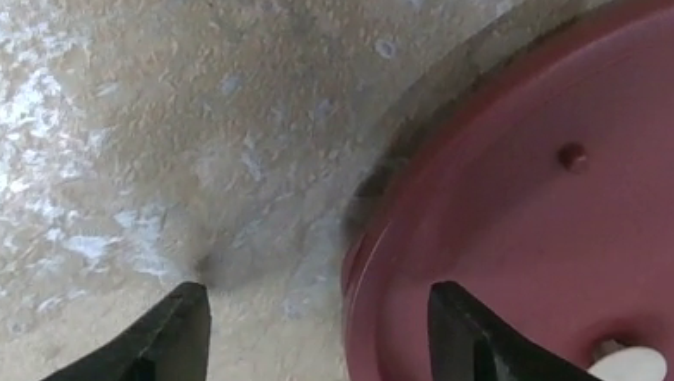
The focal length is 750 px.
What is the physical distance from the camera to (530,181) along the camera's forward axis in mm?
144

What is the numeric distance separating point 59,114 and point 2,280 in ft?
0.14

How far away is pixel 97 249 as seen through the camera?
145 millimetres

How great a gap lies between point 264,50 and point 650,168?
0.259 feet

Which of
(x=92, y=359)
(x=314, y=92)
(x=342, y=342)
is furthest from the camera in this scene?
(x=342, y=342)

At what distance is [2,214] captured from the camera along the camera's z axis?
13.6 cm

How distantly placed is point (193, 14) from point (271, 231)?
0.05 meters

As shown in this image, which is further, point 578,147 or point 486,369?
point 578,147

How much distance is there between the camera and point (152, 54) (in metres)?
0.12

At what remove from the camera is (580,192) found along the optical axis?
148mm

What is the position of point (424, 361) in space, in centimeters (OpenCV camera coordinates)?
(2.0, 4.0, 17.4)

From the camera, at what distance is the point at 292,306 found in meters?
0.16

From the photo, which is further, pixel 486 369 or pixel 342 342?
pixel 342 342

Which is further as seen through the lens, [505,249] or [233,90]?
[505,249]

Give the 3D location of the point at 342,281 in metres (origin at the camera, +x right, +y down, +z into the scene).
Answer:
(0.001, 0.019, 0.158)

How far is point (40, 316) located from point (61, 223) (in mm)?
27

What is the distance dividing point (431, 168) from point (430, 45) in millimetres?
22

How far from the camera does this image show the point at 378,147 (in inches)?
5.45

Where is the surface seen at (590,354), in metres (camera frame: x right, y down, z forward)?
(0.061, 0.040, 0.182)

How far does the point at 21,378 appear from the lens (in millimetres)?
166

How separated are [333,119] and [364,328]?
1.84 inches

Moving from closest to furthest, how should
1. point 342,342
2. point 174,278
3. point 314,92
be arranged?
point 314,92 → point 174,278 → point 342,342

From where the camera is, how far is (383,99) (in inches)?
5.19
